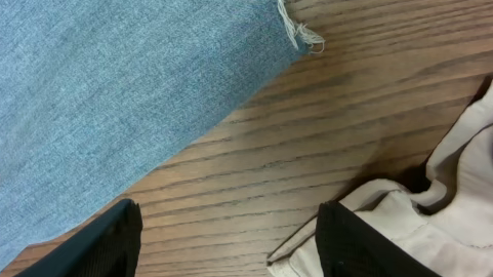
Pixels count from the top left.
the denim distance along gripper axis: 11.5 cm
axial distance tip to the cream garment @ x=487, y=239: 2.9 cm
Image-frame vertical shift to point the fingers at the denim: up
the cream garment height off gripper centerline, wrist view: 4.0 cm down
